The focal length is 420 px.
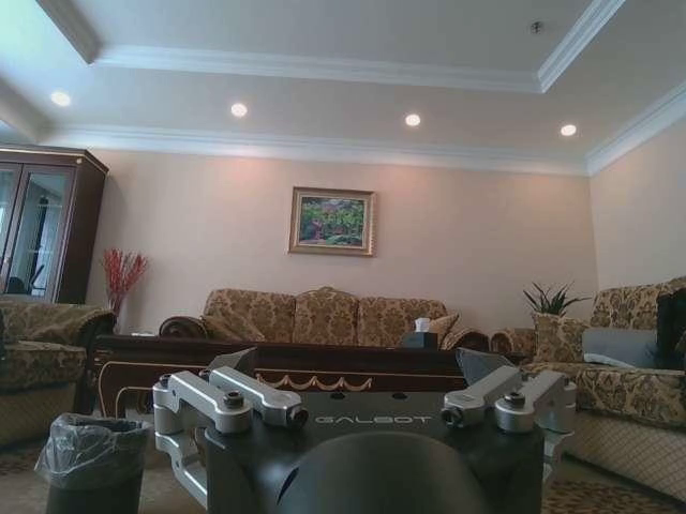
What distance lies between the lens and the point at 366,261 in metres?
3.92

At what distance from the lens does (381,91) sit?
334.8cm

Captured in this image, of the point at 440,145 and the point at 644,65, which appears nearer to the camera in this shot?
the point at 644,65

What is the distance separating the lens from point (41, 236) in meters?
3.48

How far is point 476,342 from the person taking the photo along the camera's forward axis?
2790 millimetres

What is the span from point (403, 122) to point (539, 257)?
182.3cm

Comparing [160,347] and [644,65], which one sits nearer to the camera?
[160,347]

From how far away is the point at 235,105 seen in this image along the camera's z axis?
3621 mm

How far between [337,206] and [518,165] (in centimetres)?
188.3

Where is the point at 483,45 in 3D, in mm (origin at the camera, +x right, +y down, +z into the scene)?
(1035, -1529, 2955)

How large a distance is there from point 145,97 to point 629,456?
4.03 metres

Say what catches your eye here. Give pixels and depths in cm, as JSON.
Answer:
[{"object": "table", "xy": [140, 359], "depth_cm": 161.9}, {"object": "trash bin", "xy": [94, 462], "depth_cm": 102.2}]

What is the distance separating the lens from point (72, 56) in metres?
3.08

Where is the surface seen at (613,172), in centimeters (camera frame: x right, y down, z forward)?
(257.1, -81.7, 387.9)

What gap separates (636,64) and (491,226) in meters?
1.66

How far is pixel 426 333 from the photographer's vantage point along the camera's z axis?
6.542 ft

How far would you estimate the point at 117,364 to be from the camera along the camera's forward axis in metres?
1.61
